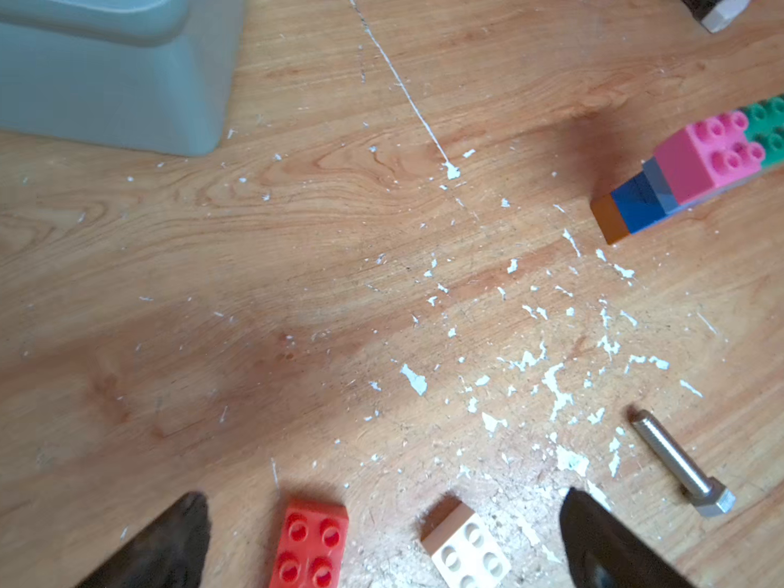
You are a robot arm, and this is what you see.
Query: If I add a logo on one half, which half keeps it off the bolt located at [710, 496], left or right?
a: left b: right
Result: a
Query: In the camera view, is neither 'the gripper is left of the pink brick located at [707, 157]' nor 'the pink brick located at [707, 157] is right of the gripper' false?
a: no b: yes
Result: b
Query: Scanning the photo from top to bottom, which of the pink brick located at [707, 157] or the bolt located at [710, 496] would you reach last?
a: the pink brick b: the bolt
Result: b
